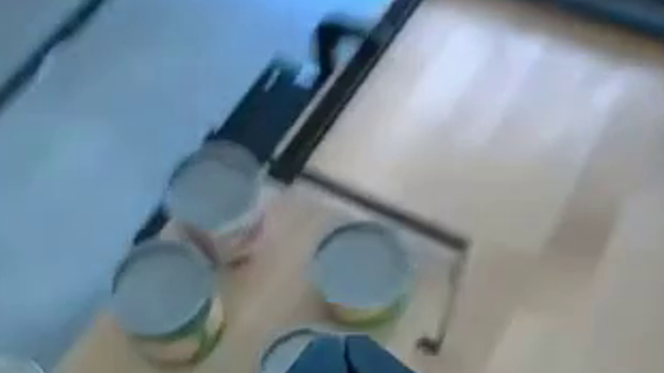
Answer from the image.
Jaw opening for the low yellow-green can at pixel <168, 303>? Tell me briefly.
About 6.6 centimeters.

Estimate how far from the lens the low yellow-green can at pixel <168, 303> is. Tell me briefly.
Maybe 41.4 centimeters.

